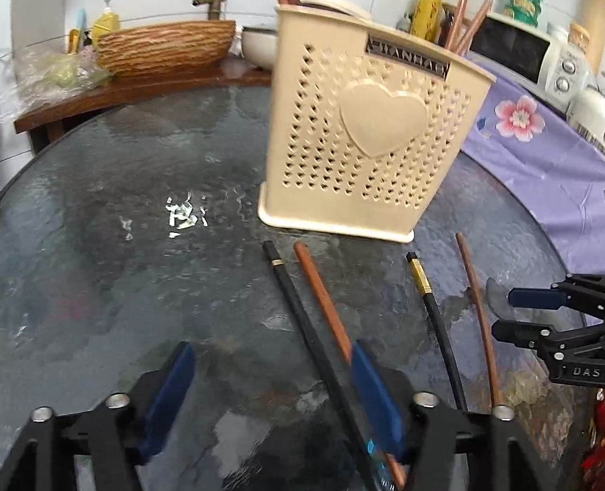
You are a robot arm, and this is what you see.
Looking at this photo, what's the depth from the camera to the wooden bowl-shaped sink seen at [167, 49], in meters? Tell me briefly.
Around 0.48 m.
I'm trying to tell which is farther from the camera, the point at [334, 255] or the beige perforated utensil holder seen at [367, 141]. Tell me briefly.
The point at [334, 255] sits farther back.
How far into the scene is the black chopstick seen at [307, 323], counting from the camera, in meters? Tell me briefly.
It's 0.16 m away.
